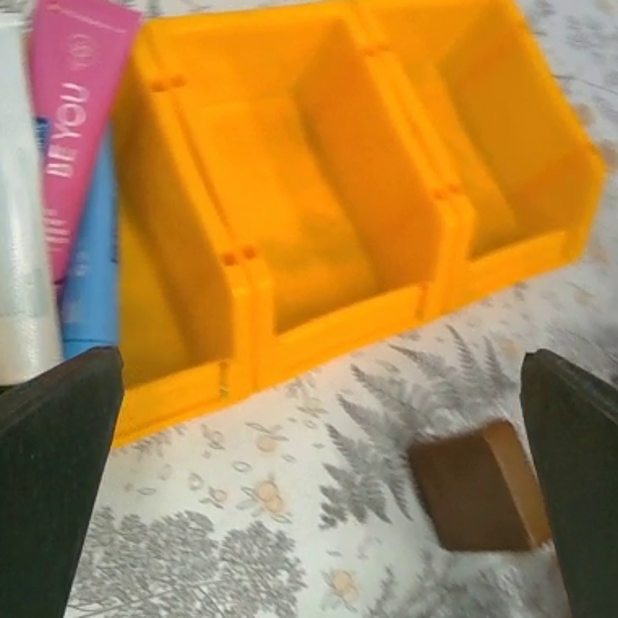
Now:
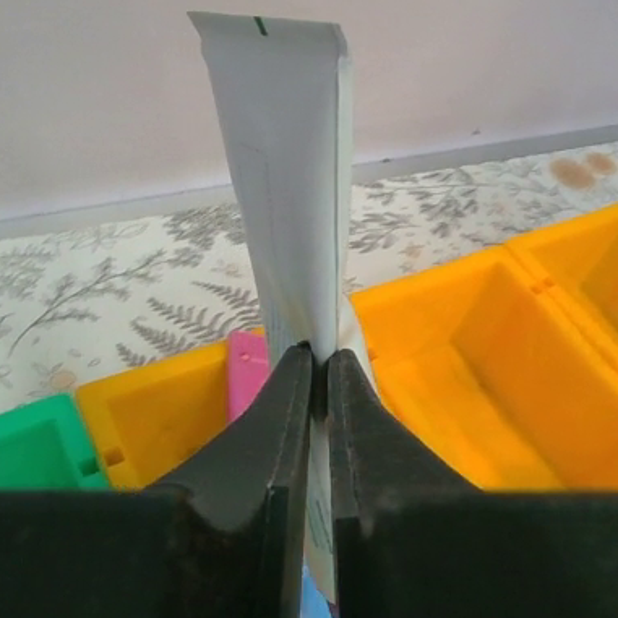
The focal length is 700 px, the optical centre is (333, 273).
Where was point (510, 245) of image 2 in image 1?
[358, 1]
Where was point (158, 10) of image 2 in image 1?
out of view
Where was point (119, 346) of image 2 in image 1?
out of view
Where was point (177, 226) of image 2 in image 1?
out of view
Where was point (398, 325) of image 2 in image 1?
[225, 58]
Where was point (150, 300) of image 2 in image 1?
out of view
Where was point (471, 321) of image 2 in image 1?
[309, 72]
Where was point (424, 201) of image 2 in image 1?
out of view
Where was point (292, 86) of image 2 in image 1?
out of view
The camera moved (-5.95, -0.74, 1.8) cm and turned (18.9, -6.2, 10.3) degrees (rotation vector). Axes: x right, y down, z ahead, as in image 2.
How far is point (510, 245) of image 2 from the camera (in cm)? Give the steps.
In image 1: (358, 1)
Lens distortion: small
Without the rotation = (358, 1) rotated by (-18.9, 6.2, -10.3) degrees = (404, 236)
Shift in x = 404 - 510 = -106 px
Pixels from centre = 404 - 333 = 71 px
Depth = (focal length × move right - pixels from centre × move ahead) / shift = (700 × (-5.95) - 71 × 1.8) / (-106) = (-4165 - 127.8) / (-106) = -4292.8 / (-106) = 40.5 cm
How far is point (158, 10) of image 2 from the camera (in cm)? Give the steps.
In image 1: out of view, so can't triangulate
Estimated depth ≈ 38.0 cm
